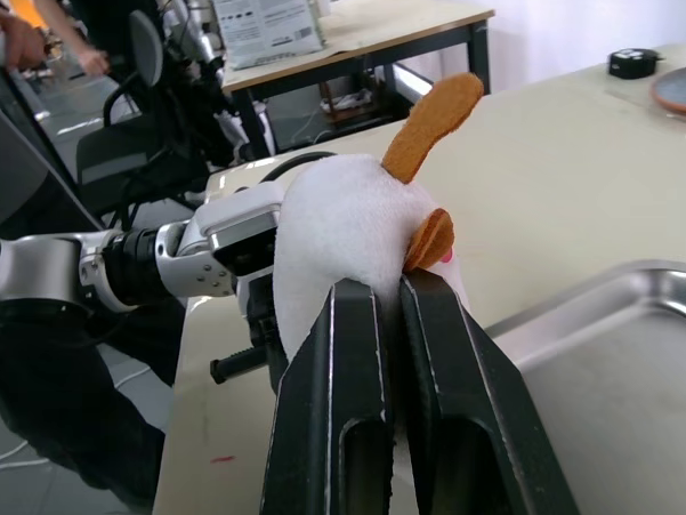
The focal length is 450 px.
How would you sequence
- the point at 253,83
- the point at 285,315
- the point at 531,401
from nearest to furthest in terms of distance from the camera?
1. the point at 531,401
2. the point at 285,315
3. the point at 253,83

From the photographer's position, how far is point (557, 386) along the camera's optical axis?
29.0cm

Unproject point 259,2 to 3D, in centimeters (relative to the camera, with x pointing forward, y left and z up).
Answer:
(121.9, 22.9, 69.9)

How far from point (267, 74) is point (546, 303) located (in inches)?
41.56

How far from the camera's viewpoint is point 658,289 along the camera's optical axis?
0.318m

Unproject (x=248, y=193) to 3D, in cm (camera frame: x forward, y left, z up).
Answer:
(25.3, 5.3, 3.6)

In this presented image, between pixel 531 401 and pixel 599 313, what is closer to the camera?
pixel 531 401

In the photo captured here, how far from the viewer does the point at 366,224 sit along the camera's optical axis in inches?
3.59

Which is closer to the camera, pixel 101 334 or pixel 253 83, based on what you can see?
pixel 101 334

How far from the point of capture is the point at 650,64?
25.42 inches

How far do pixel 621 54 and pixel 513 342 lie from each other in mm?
591

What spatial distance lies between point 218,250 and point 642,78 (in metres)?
0.705

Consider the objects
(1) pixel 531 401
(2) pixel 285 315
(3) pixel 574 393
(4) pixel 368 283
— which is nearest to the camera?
(1) pixel 531 401

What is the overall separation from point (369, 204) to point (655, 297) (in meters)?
0.312

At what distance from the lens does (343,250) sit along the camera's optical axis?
91mm

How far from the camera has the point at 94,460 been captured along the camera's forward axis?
2.882ft

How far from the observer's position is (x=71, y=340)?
1.221 feet

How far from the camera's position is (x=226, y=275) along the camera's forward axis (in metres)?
0.331

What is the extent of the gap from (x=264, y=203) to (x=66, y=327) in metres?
0.218

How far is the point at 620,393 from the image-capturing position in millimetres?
279

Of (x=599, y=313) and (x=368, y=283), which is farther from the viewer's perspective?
(x=599, y=313)

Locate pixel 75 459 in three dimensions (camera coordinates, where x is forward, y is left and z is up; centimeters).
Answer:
(86.0, 51.3, -38.8)

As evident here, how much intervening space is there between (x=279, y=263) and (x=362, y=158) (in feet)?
0.106
